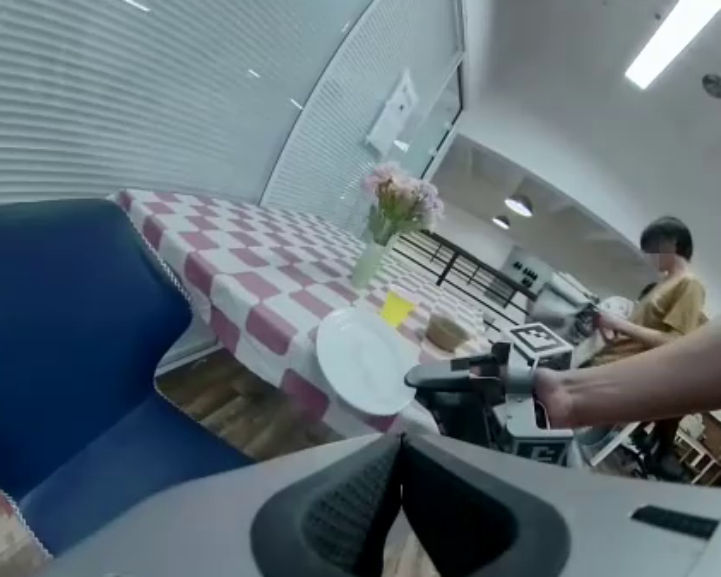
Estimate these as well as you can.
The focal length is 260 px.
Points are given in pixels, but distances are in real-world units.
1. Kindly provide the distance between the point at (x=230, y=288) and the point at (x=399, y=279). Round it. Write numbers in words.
Twenty-eight inches.
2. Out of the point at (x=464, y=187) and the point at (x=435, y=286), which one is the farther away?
The point at (x=464, y=187).
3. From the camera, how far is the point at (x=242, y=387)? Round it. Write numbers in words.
Forty-seven inches.
